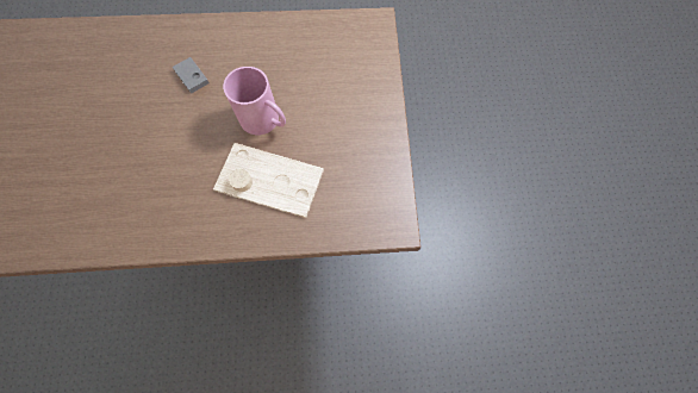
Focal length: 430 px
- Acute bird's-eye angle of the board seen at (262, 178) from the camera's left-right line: 18 degrees
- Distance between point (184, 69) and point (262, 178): 11.9 inches
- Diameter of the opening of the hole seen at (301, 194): 1.0 inches
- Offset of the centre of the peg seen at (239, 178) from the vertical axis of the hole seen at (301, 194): 4.7 inches
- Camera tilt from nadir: 21 degrees
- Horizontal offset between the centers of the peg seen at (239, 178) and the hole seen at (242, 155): 2.3 inches
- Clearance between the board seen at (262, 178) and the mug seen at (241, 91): 1.2 inches
